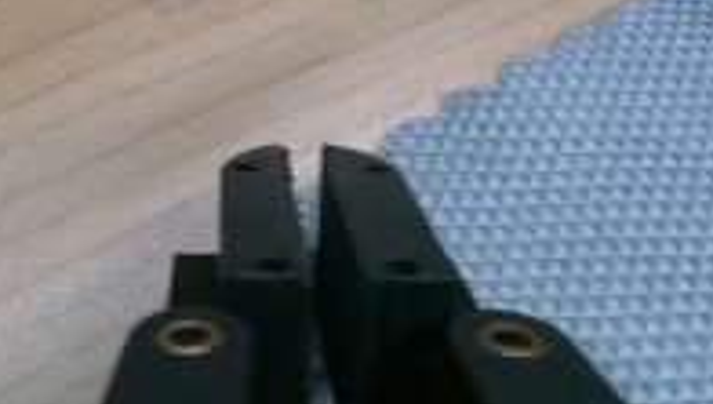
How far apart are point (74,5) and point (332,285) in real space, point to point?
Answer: 7.5 centimeters.
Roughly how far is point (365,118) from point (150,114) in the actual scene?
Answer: 3.5 centimeters.
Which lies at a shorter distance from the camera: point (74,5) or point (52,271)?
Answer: Point (52,271).
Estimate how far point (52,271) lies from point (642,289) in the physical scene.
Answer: 8.4 centimeters.
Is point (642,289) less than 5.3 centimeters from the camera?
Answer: No.
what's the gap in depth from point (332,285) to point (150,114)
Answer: 3.4 centimeters.
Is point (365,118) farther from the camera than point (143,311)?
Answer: Yes.
